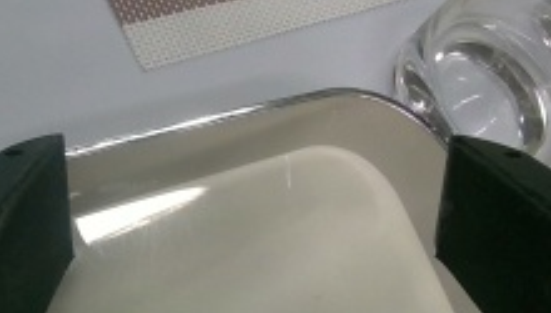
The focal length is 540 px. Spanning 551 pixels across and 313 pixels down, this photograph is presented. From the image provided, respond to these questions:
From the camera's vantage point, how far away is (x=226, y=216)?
5.27 inches

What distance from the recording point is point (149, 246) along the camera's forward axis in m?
0.123

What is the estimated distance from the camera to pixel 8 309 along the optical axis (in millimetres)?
67

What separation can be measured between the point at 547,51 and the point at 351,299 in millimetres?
115

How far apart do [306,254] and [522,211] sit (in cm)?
6.5

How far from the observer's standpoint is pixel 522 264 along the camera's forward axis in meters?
0.084

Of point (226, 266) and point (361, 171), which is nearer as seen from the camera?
point (226, 266)

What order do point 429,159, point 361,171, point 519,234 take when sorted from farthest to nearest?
point 361,171 > point 429,159 > point 519,234

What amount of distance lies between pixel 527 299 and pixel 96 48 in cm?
11.0

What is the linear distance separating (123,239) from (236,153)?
0.034m

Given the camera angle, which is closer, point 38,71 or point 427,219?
point 38,71

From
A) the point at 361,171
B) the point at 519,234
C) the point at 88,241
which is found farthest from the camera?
the point at 361,171

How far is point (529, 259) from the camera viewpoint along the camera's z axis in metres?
0.082

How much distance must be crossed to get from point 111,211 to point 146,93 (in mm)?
37

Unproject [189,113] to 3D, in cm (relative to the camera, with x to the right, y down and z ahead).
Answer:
(-2.4, -1.1, 14.3)

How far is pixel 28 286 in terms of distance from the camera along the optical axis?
0.075 meters

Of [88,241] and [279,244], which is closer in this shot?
[88,241]

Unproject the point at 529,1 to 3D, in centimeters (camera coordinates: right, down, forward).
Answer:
(7.6, -4.7, 17.4)

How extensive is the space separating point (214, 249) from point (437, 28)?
106mm

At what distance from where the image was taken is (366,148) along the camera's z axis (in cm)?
15.1

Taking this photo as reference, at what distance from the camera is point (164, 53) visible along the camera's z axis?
0.146 m

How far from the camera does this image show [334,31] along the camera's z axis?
0.178m

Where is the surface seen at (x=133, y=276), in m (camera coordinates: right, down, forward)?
(-0.032, 0.027, 0.119)
